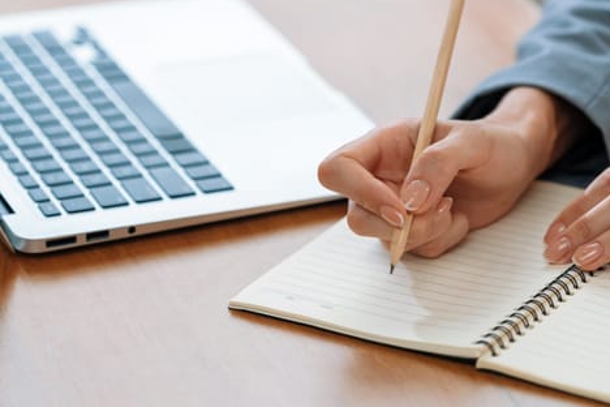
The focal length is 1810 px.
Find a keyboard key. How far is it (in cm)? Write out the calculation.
Pixel: (146, 110)
Endpoints: (111, 82), (172, 137)
Apparent size = √((172 - 111)² + (137 - 82)²) = 82 px
Physical size ≈ 5.3 cm
Depth = focal length × physical size / apparent size = 1810 × 5.3 / 82 = 117.0 cm
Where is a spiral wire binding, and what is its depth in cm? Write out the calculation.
Pixel: (533, 309)
Endpoints: (486, 346), (584, 271)
Apparent size = √((584 - 486)² + (346 - 271)²) = 123 px
Physical size ≈ 6.6 cm
Depth = focal length × physical size / apparent size = 1810 × 6.6 / 123 = 97.1 cm
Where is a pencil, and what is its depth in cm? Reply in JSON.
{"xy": [432, 111], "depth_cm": 102.2}
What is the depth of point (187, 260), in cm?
103.6
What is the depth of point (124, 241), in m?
1.05
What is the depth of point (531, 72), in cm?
117.7
